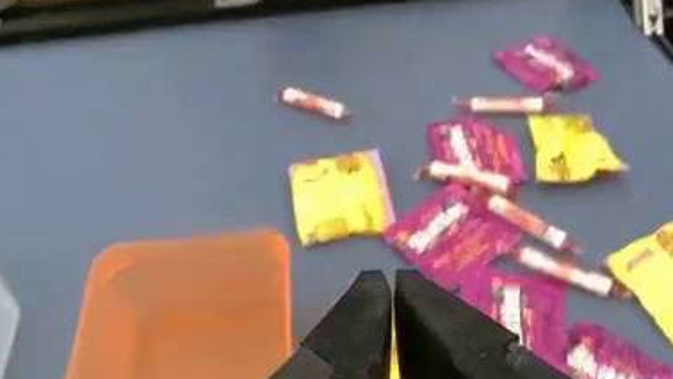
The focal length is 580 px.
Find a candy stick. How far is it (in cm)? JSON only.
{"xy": [535, 226], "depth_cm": 43.2}
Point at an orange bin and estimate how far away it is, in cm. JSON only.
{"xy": [182, 342], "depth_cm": 39.9}
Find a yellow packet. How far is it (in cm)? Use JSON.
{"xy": [574, 150], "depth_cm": 46.7}
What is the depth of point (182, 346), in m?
0.397
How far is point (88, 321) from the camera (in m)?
0.343
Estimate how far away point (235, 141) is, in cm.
52.6
